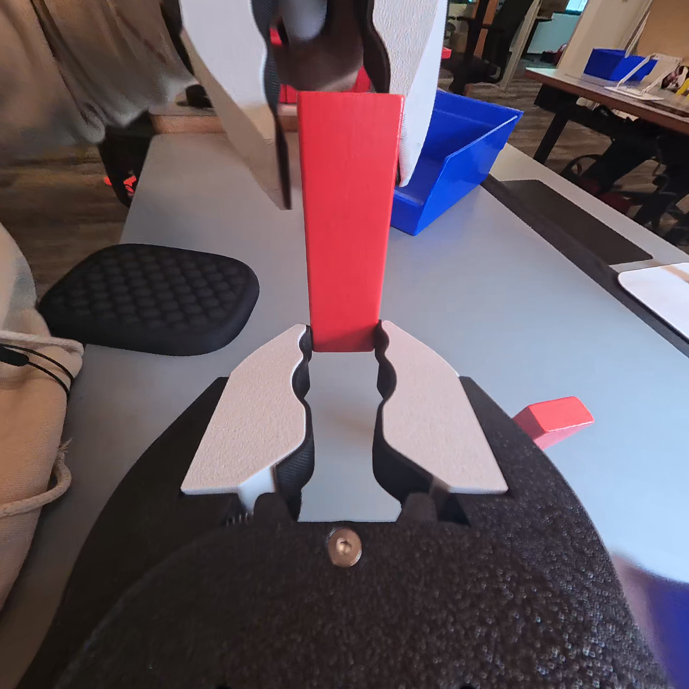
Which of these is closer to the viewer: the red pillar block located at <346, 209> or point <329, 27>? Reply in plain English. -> Depth-wise, of the red pillar block located at <346, 209> and point <329, 27>, the nearer is the red pillar block located at <346, 209>.
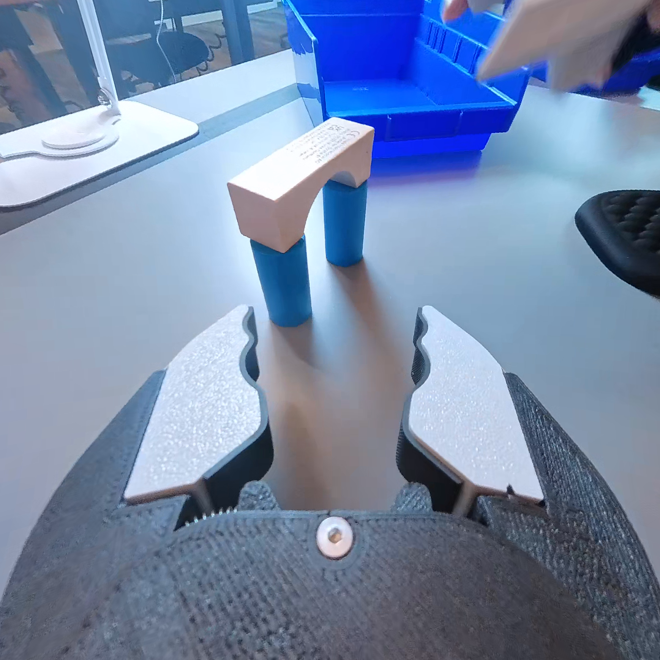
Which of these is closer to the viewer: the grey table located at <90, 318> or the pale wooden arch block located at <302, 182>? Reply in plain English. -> Depth-wise, of the grey table located at <90, 318> and the pale wooden arch block located at <302, 182>, the nearer is the pale wooden arch block.
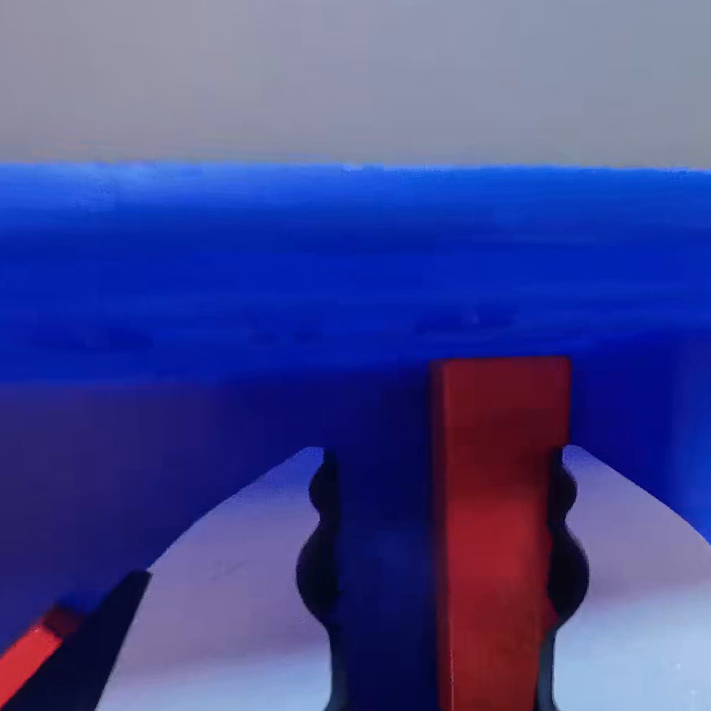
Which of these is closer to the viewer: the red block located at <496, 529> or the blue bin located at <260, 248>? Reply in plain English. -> Depth-wise, of the red block located at <496, 529> and the blue bin located at <260, 248>, the nearer is the blue bin.
